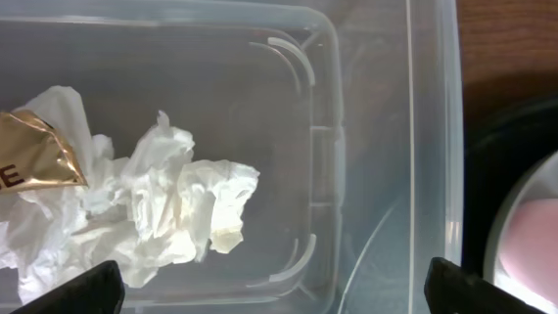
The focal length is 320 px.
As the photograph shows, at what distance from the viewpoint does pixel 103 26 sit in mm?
190

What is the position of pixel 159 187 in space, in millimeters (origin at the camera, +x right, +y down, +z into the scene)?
(-55, 14, 144)

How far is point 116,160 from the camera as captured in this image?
6.79 inches

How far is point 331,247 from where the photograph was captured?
0.198 metres

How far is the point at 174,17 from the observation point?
19.1cm

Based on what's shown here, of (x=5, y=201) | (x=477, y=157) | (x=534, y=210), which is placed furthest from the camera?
(x=477, y=157)

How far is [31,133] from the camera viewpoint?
0.453 ft

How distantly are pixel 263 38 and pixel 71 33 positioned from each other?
0.114m

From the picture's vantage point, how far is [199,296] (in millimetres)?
190

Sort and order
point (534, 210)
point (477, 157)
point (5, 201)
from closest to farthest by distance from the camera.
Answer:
point (5, 201)
point (534, 210)
point (477, 157)

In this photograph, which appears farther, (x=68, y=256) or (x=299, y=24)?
(x=299, y=24)

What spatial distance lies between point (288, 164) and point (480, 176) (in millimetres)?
127

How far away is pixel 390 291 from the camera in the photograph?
0.201 metres

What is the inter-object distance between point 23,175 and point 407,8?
238 mm

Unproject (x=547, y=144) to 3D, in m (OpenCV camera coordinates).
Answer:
(0.178, -0.008, 0.210)

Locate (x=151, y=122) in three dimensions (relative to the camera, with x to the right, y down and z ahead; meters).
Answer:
(-0.077, -0.021, 0.191)

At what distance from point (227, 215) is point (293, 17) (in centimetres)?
12.5

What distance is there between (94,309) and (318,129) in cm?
15.1

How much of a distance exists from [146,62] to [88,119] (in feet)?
0.159

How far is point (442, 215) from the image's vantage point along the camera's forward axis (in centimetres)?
20.5

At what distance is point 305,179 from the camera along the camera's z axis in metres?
0.198

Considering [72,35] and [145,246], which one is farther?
[72,35]
